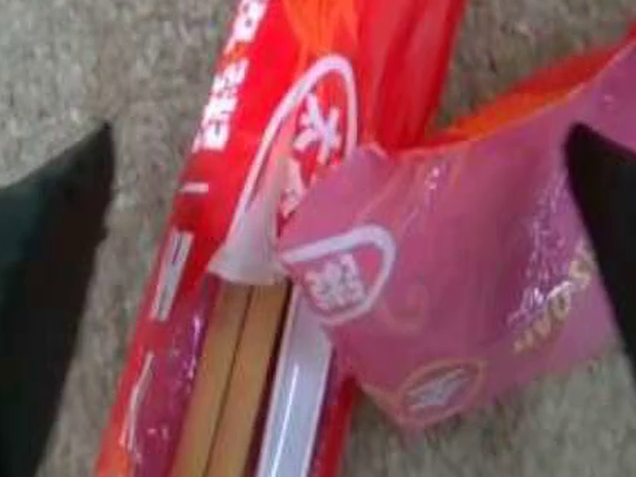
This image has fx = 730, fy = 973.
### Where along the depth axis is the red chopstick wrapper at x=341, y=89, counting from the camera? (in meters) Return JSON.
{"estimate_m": 0.115}

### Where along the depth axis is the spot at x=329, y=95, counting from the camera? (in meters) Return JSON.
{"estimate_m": 0.115}

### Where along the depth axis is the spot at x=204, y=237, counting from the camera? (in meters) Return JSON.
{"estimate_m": 0.115}

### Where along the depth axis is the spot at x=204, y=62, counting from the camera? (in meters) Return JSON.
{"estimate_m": 0.128}

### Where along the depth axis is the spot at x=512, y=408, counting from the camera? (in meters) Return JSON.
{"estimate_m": 0.124}

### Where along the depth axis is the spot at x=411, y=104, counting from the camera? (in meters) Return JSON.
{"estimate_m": 0.120}

